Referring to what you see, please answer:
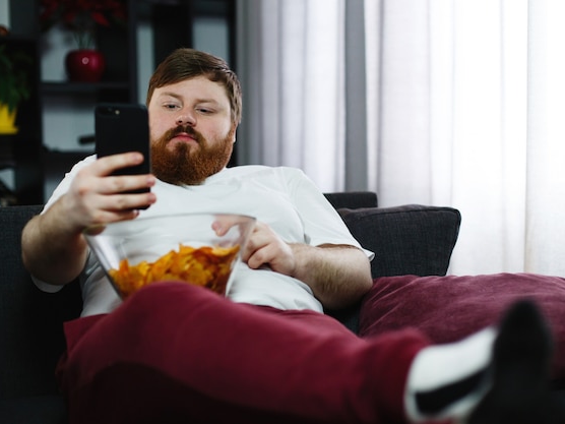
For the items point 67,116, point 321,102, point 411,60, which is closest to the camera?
point 411,60

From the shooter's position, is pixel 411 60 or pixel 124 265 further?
pixel 411 60

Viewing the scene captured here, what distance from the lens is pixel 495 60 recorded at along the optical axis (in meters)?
2.01

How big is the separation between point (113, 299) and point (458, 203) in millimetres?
1087

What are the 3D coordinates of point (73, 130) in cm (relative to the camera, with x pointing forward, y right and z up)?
(376, -99, 39)

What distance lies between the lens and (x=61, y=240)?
1.26 meters

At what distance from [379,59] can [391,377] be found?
6.21 feet

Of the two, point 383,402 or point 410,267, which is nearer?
point 383,402

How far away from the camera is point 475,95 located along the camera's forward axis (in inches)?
81.6

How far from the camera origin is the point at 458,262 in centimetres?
213

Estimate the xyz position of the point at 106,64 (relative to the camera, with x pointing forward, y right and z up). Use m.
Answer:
(3.76, -0.83, 0.70)

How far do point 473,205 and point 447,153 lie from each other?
0.22 metres

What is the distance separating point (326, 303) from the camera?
159cm

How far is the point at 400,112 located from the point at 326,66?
0.62 metres

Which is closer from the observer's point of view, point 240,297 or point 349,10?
point 240,297

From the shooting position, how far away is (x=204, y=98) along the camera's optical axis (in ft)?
5.63

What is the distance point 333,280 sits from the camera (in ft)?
5.05

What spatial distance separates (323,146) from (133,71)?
1.11 meters

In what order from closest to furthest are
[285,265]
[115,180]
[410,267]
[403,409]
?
[403,409] < [115,180] < [285,265] < [410,267]

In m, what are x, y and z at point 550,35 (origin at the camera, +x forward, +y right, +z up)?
(1.76, 0.59, 0.39)

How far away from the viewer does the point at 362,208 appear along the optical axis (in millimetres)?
1885

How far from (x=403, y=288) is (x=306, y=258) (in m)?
0.19

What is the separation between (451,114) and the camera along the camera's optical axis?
2.20 meters
